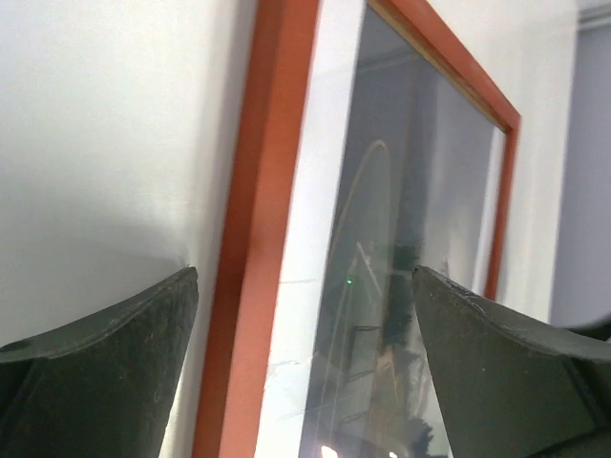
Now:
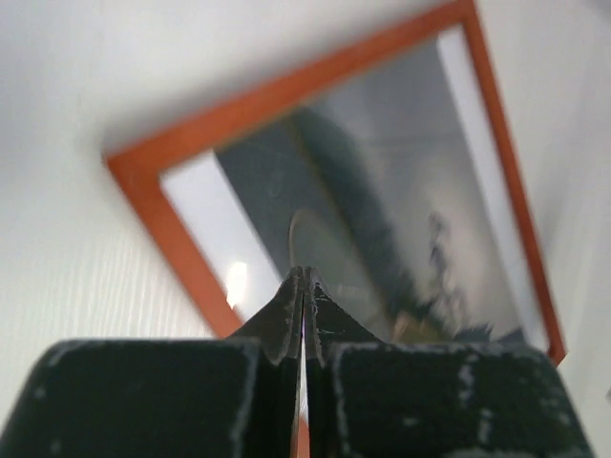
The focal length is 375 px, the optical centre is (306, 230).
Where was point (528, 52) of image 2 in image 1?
out of view
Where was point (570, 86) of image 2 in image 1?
[517, 23]
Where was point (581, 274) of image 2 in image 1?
[528, 209]
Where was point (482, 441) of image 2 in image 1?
on the gripper
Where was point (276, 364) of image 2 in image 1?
on the gripper
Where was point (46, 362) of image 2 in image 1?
on the gripper
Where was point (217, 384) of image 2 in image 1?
on the gripper
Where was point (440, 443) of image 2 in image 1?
on the gripper
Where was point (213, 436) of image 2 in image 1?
on the gripper
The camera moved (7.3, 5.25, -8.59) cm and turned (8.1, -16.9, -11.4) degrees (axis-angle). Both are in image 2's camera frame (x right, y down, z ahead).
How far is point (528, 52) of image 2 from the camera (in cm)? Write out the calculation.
Same point in image 1: out of view, so can't triangulate
Depth ≈ 38.3 cm
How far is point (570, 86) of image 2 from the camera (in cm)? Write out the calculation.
Same point in image 1: (517, 23)
Lens distortion: small
With the camera's turn undone = (517, 23) rotated by (-8.1, 16.9, 11.4) degrees = (718, 109)
Disparity in x = 718 − 570 = 148 px
Pixels from centre = 718 − 306 = 412 px
Depth = (focal length × move right − pixels from centre × move ahead) / disparity = (375 × 7.3 − 412 × (-8.59)) / 148 = (2737.5 − (-3539.08)) / 148 = 6276.58 / 148 = 42.4 cm
